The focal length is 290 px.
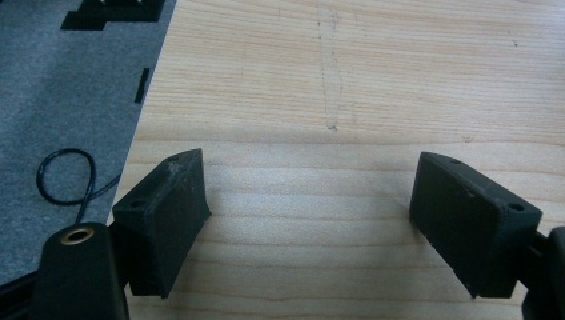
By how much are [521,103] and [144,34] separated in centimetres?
124.9

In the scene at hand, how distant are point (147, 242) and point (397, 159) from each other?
3.69 inches

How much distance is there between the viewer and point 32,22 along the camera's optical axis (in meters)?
1.127

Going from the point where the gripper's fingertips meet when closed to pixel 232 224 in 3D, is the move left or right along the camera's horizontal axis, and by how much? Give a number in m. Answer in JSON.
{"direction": "left", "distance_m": 0.028}

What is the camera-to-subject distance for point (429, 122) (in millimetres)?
124

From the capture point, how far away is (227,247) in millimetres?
100

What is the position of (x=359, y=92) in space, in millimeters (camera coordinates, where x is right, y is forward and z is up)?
(35, 131, 31)

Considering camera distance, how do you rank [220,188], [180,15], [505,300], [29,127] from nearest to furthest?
1. [505,300]
2. [220,188]
3. [180,15]
4. [29,127]

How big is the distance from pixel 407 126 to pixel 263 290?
0.087 metres

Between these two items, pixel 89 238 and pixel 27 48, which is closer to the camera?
pixel 89 238

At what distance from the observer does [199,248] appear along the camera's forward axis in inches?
3.93

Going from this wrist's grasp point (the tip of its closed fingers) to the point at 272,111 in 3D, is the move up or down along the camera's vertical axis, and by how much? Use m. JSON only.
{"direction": "up", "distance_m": 0.029}

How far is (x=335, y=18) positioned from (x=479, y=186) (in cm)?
12.0

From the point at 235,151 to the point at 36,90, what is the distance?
1199 mm

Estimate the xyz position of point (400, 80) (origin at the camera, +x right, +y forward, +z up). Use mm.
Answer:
(55, 134, 37)

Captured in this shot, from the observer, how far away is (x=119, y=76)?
3.278ft

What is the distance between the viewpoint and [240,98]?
13.0 cm

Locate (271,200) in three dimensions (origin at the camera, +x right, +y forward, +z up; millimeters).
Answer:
(-4, 108, -15)

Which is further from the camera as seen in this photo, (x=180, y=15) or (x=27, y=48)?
(x=27, y=48)

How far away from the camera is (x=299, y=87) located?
0.435 ft

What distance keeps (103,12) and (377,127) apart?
1.408 meters

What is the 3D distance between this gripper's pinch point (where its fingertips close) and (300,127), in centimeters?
2.3

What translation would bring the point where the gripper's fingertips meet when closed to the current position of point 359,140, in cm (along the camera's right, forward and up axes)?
(2.2, 0.6, 1.6)

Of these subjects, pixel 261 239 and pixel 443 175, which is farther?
pixel 261 239

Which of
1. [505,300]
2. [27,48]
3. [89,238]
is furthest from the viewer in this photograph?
[27,48]

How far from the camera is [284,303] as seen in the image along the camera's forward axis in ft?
0.301

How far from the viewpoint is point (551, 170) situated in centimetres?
11.3
